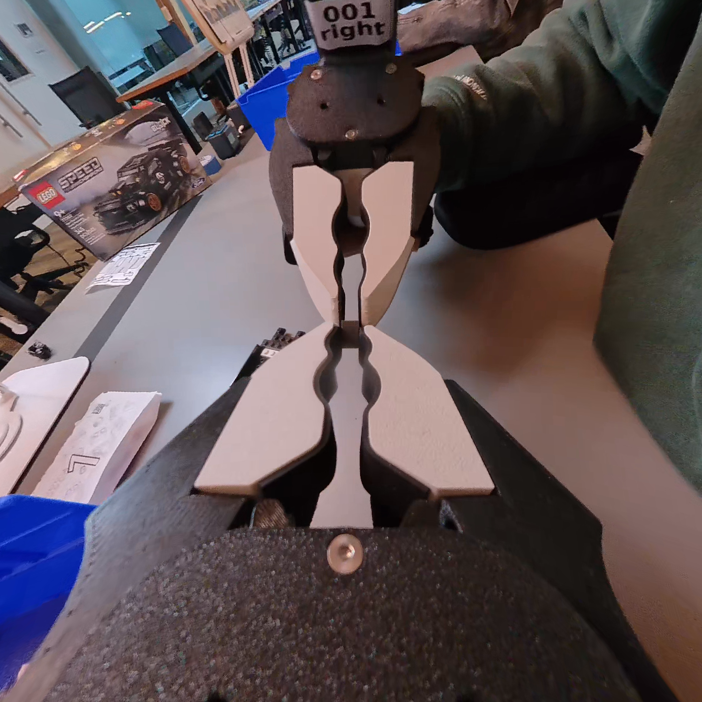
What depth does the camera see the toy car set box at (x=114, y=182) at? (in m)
0.505
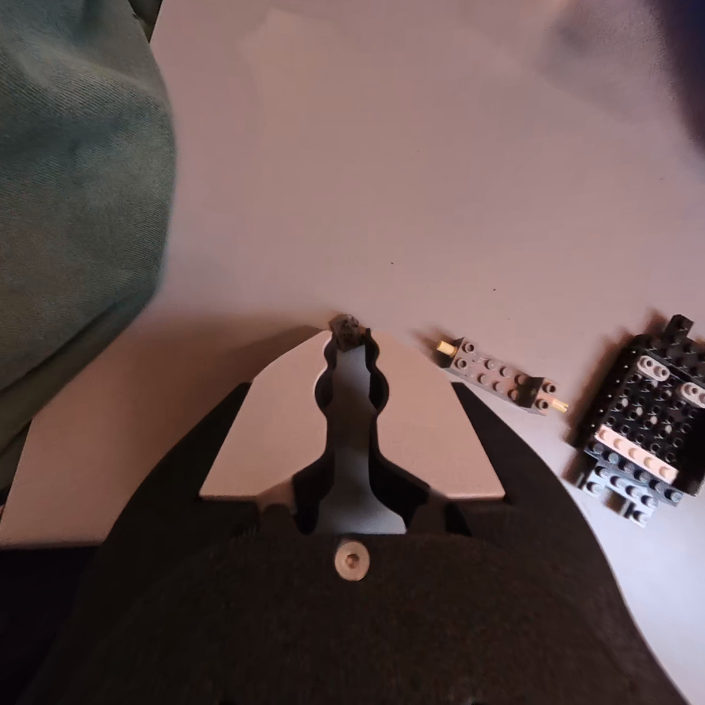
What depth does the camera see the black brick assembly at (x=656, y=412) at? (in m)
0.143
